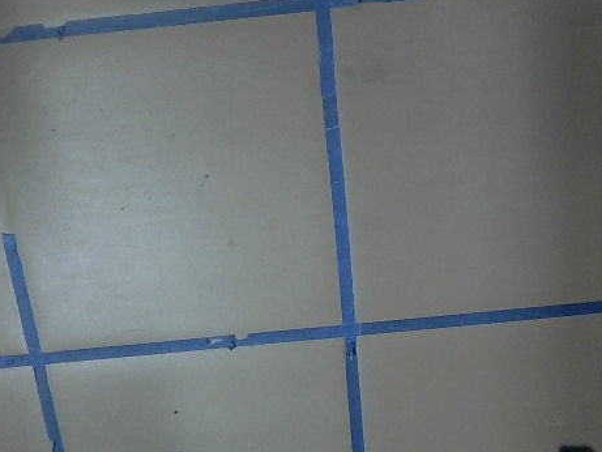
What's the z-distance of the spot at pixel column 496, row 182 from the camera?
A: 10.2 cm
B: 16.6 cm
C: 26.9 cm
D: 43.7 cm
D
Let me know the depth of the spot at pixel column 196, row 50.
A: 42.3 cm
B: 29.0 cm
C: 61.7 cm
A
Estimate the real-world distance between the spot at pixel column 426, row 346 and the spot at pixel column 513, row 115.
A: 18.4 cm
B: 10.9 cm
A
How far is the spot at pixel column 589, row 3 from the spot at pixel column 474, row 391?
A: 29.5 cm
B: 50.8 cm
A
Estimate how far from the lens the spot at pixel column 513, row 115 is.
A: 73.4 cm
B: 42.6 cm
B
